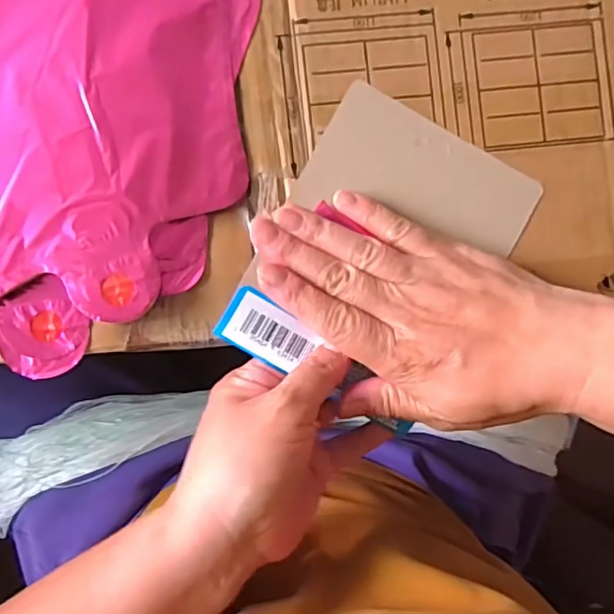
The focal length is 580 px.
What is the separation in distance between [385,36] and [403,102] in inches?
1.39

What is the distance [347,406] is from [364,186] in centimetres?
11.3

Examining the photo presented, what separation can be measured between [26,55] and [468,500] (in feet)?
1.288

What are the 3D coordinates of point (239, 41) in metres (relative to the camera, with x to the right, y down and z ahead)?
(-0.036, -0.134, 0.305)

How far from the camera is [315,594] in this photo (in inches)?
10.87

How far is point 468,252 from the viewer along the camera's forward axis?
0.287 m

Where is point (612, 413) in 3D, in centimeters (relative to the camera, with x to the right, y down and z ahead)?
(13.0, 4.7, 25.2)

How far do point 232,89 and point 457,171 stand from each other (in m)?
0.123

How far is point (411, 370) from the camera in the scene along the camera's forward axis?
0.879 feet

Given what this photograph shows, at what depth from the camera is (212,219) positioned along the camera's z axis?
299 millimetres

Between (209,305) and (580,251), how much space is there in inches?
7.73

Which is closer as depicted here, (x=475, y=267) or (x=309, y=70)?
(x=475, y=267)

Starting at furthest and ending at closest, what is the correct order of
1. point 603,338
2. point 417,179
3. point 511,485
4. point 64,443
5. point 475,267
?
1. point 511,485
2. point 64,443
3. point 417,179
4. point 475,267
5. point 603,338

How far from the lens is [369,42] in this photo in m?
0.312

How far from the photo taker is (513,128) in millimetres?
315

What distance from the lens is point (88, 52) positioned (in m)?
0.292

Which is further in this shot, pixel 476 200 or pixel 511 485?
pixel 511 485

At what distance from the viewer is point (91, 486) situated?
0.412 metres

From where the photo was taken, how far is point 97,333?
28.1 cm

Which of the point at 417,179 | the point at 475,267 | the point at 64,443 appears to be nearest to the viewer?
the point at 475,267

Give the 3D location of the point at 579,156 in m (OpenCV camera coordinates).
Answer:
(0.141, -0.077, 0.316)

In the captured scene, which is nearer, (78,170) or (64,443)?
(78,170)

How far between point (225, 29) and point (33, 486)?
34.8 centimetres
